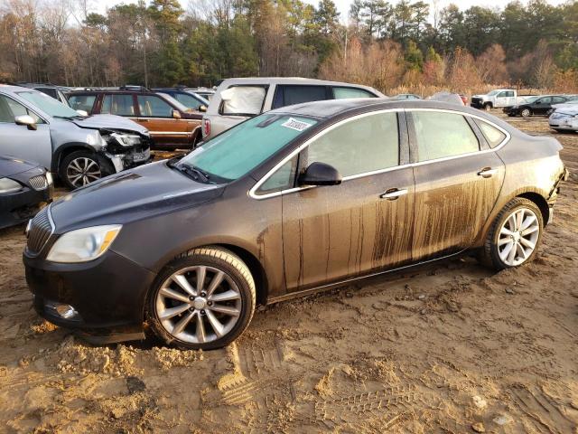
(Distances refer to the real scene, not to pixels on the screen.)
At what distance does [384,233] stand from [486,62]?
64.6 m

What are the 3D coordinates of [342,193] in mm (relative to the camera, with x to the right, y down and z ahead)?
(382, -164, 3180)

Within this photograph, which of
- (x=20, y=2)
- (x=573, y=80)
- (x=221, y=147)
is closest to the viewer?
(x=221, y=147)

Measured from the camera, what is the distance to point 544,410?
243 cm

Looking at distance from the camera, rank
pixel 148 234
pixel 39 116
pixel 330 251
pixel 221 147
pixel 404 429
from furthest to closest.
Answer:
pixel 39 116 → pixel 221 147 → pixel 330 251 → pixel 148 234 → pixel 404 429

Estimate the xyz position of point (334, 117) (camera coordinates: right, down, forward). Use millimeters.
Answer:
(341, -746, 3348)

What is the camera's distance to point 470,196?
3.67 meters

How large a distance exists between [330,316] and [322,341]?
0.36 m

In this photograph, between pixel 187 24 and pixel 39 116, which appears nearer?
pixel 39 116

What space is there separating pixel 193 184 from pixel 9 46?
60.9 meters

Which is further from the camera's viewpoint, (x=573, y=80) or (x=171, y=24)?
(x=171, y=24)

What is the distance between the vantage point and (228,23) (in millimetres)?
64062

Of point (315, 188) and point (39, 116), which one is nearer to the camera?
point (315, 188)

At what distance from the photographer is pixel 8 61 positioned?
5009 centimetres

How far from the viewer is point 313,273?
319cm

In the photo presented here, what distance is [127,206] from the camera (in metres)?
2.87

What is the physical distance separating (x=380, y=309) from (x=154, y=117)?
8595mm

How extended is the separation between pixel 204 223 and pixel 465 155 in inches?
89.9

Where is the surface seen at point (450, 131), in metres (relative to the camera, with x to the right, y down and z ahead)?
(1.35, -0.72, 3.75)

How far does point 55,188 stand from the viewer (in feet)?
25.0

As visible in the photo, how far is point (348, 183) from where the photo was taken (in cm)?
323

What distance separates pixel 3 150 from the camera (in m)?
6.88

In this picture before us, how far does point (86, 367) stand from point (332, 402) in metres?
1.52
